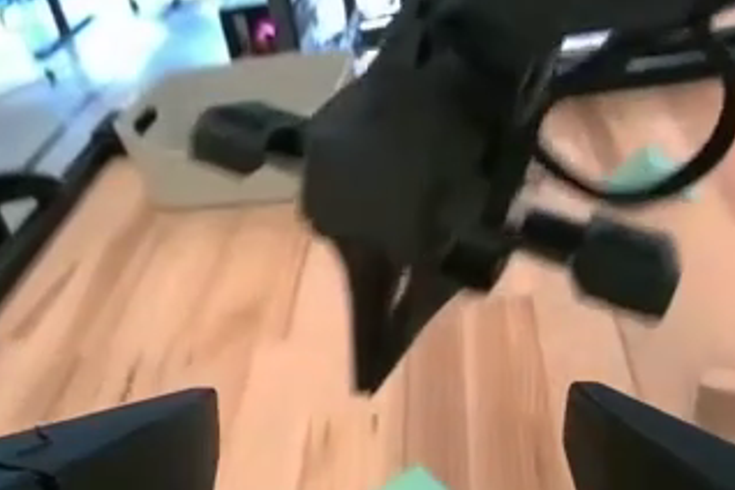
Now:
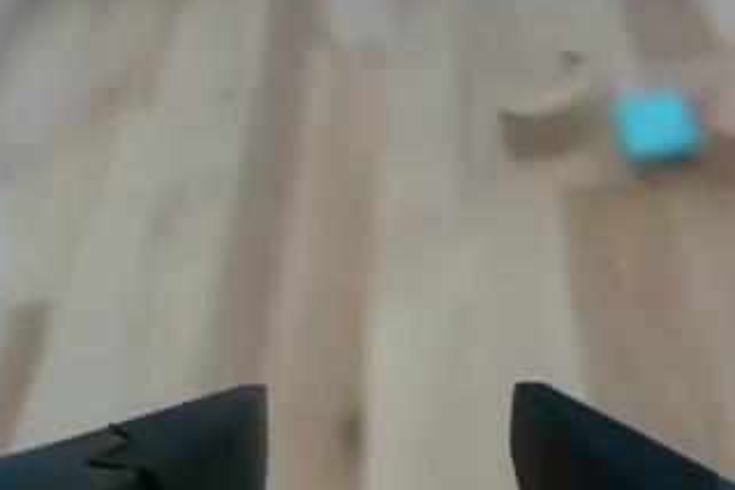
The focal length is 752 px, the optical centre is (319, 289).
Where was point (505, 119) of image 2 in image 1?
[700, 392]
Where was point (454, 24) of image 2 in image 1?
hidden
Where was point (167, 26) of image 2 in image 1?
[298, 261]
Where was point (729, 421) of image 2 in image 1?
out of view
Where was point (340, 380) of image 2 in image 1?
out of view
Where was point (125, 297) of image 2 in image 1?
out of view
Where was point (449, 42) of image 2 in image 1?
[604, 309]
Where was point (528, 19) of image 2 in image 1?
[682, 296]
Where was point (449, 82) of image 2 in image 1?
[614, 348]
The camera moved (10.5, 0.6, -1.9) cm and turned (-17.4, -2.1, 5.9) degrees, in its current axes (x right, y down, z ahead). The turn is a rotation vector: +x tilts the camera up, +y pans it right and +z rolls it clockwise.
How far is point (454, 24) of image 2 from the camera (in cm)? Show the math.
Same point in image 1: hidden, so can't triangulate
Estimated depth ≈ 45.3 cm
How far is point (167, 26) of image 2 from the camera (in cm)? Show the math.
Same point in image 1: (298, 261)
Lens distortion: small
Corrected for the turn = (298, 261) rotated by (17.4, 2.1, -5.9) degrees = (310, 24)
Shift in x = 310 − 167 = 143 px
Pixels from centre = 310 − 319 = -9 px
Depth = (focal length × move right − pixels from centre × move ahead) ÷ shift = (752 × 10.5 − (-9) × (-1.9)) ÷ 143 = (7896 − 17.1) ÷ 143 = 7878.9 ÷ 143 = 55.1 cm
